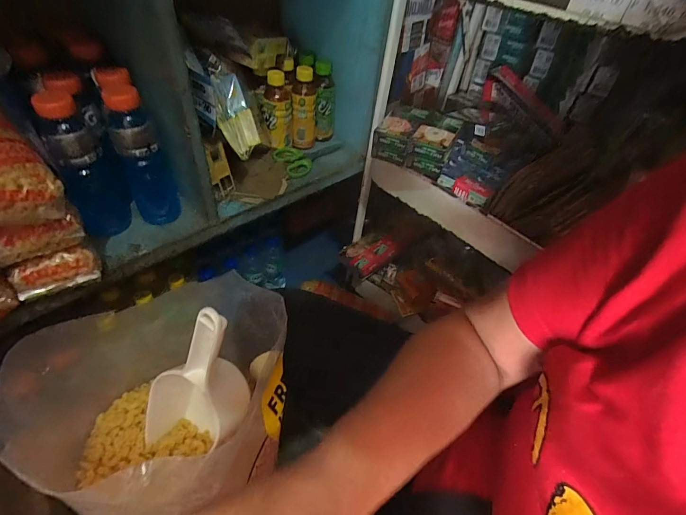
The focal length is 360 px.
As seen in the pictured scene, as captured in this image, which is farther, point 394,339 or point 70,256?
point 394,339

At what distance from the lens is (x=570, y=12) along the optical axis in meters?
0.34

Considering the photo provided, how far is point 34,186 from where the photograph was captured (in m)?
0.35

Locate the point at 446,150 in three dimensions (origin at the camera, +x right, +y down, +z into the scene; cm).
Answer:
(15.0, -15.5, 51.6)

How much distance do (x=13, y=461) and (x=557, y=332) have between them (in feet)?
2.28

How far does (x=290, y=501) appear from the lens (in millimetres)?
138

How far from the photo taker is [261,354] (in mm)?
411

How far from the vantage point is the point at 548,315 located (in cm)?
24.1

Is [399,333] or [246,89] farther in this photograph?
[246,89]

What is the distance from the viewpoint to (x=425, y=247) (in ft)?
2.68

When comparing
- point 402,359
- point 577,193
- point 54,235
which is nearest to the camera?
point 402,359

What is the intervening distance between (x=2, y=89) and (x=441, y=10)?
0.69 meters

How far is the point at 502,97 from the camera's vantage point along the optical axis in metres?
0.65

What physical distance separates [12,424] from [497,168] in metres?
0.81

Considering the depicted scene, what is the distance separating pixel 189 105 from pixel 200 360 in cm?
30.3

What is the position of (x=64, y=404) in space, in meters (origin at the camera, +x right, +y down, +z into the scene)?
(-0.434, 0.229, 0.556)

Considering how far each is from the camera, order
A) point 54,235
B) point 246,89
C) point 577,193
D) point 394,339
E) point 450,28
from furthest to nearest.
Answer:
point 450,28, point 246,89, point 394,339, point 577,193, point 54,235

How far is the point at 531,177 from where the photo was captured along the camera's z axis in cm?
48.3

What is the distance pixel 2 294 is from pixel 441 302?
67.4 centimetres

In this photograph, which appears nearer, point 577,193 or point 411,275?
point 577,193

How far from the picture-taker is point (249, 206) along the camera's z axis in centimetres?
61.4

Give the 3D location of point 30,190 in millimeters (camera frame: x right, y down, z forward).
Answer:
(-302, -64, 344)

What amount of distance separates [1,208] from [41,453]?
0.40 metres
